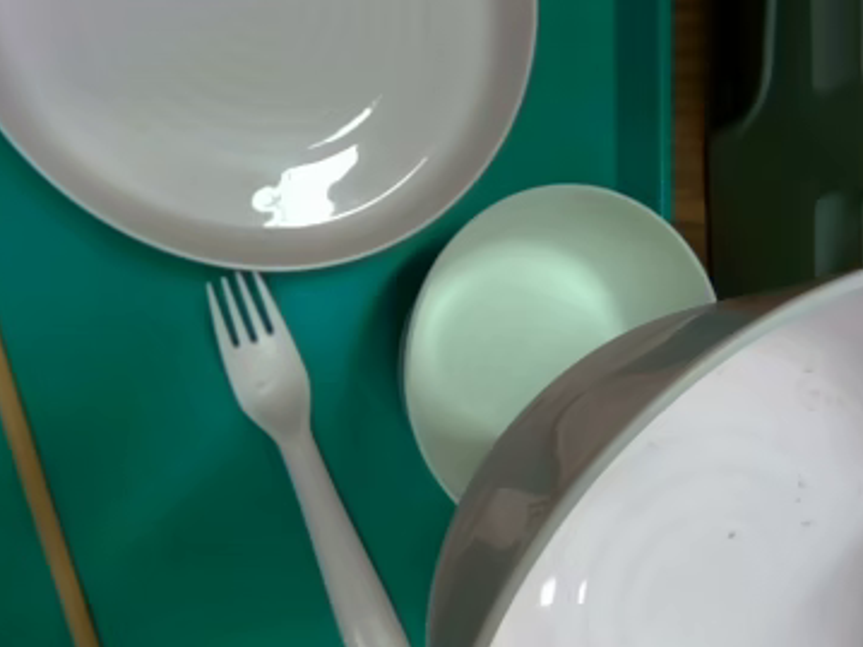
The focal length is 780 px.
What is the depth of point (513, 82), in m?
0.274
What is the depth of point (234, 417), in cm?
26.9
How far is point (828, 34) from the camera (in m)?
0.266
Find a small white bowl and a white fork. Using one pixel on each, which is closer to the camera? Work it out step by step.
Small white bowl: pixel (566, 268), depth ~ 30.0 cm
White fork: pixel (260, 359), depth ~ 26.5 cm
Depths: 26.5 < 30.0
Closer: white fork
